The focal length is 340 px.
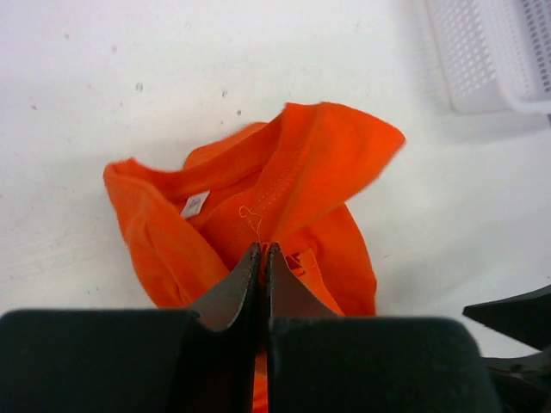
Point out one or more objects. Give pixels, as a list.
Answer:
- orange t-shirt (259, 190)

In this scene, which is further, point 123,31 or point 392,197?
point 392,197

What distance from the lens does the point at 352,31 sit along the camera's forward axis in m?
0.45

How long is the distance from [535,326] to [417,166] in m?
0.23

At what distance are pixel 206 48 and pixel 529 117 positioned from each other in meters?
0.53

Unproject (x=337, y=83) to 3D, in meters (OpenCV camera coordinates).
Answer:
(0.073, -0.164, 0.435)

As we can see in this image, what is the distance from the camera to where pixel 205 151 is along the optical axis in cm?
35.6

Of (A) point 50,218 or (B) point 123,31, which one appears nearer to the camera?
(A) point 50,218

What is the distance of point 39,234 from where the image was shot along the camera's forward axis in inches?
12.03

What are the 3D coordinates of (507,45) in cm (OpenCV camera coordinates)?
(37.5, -27.2, 54.9)

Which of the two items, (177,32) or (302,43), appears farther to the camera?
(302,43)

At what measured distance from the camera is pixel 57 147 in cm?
31.9

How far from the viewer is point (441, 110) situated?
0.49m

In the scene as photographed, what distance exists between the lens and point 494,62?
39.1cm

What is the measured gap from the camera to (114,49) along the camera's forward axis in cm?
34.8

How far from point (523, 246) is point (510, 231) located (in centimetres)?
3.6

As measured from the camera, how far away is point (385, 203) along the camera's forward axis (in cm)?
43.7
